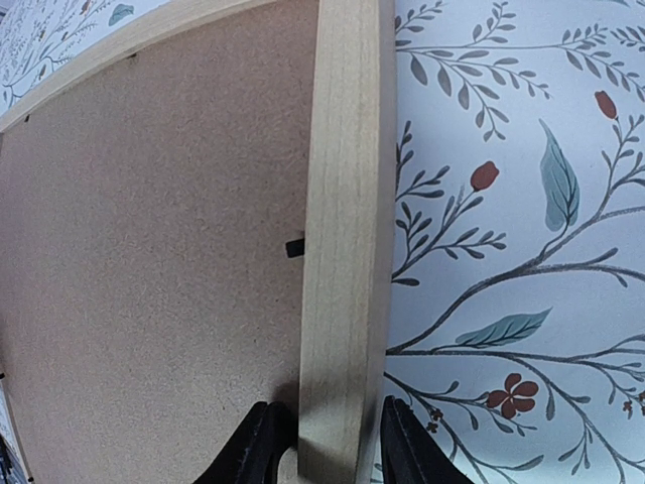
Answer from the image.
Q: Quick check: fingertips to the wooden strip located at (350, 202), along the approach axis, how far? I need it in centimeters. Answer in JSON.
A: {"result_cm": 1.5}
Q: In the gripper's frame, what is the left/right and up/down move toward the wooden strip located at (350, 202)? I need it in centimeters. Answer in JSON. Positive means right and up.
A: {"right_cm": 0.5, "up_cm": 6.1}
